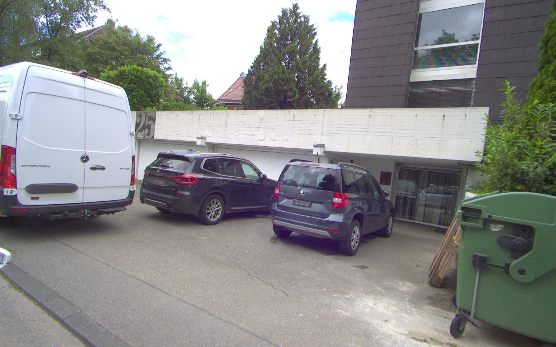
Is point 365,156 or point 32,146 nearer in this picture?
point 32,146

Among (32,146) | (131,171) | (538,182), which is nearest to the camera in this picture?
(538,182)

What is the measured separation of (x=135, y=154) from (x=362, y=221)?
460 centimetres

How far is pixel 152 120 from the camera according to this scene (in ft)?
45.7

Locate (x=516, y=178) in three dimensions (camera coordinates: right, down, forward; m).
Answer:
(3.08, -0.03, 3.71)

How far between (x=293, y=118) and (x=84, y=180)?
264 inches

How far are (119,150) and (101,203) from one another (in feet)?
3.18

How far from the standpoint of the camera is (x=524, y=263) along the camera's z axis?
8.00 ft

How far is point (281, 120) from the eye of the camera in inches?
400

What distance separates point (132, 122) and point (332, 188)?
396 centimetres

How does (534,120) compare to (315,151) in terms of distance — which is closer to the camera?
(534,120)

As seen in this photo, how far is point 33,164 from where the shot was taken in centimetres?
416

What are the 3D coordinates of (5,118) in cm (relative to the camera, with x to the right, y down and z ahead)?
(-380, -84, 396)

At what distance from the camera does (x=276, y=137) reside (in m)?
10.3

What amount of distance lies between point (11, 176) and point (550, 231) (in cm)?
626

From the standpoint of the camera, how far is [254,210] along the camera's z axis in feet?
26.6

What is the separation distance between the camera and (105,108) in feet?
16.4

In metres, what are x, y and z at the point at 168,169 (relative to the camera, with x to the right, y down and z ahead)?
(-2.43, -0.25, 6.24)

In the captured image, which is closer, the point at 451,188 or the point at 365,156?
the point at 365,156

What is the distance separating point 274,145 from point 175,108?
8.62 meters

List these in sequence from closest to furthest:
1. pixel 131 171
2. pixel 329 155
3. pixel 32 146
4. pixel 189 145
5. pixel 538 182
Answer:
pixel 538 182, pixel 32 146, pixel 131 171, pixel 329 155, pixel 189 145

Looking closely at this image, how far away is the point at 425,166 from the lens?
1025cm

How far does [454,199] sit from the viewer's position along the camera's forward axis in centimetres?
999
